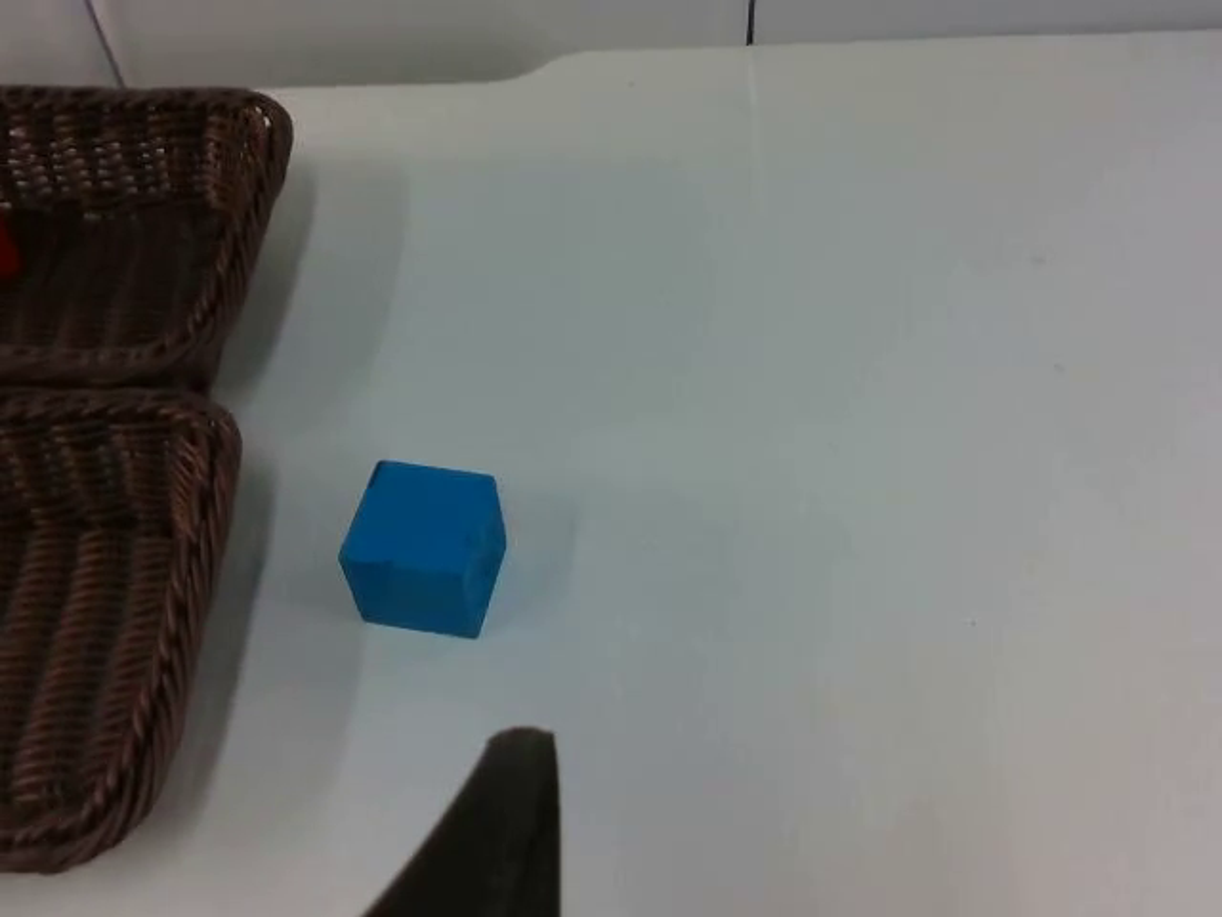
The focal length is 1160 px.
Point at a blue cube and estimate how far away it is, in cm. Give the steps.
Pixel: (422, 553)
Opposite edges: (410, 626), (436, 468)
Size in the image = sqrt((436 - 410)^2 + (626 - 468)^2) = 160 px
Actual size ≈ 6.6 cm
Depth = focal length * actual size / size in the image = 1160 * 6.6 / 160 = 47.9 cm
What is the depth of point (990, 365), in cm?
56.0
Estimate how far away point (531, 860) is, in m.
0.087
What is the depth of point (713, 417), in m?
0.547
